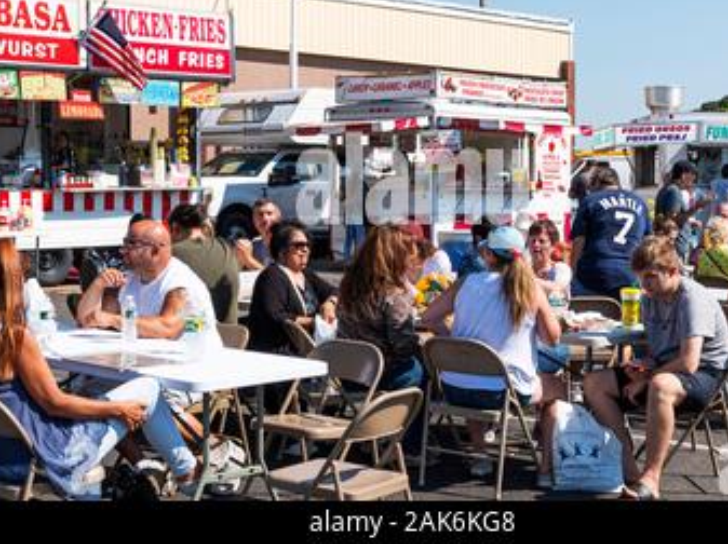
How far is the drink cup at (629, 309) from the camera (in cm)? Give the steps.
Opposite edges: (630, 286), (630, 327)
Actual size ~ 22.9 cm
Apparent size = 327 - 286 = 41 px
Focal length ~ 1260 px
Depth = focal length * actual size / apparent size = 1260 * 22.9 / 41 = 703.8 cm
